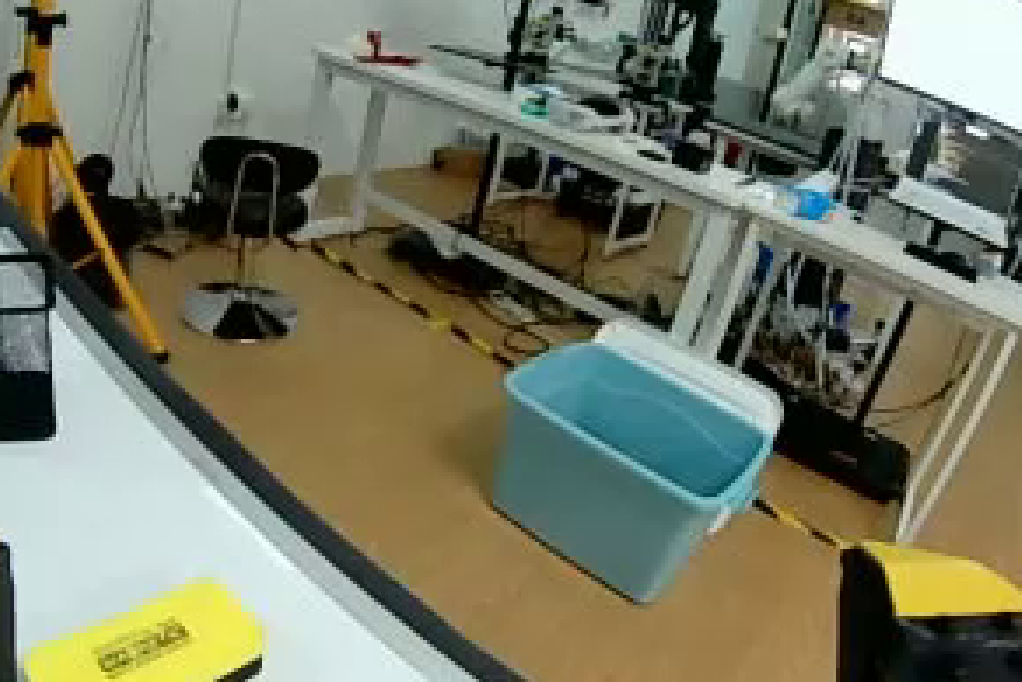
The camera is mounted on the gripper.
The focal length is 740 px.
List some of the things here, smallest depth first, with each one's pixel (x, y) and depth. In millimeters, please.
- light blue plastic bin: [617, 466], 1330 mm
- white table: [712, 197], 1674 mm
- black stool: [246, 190], 1870 mm

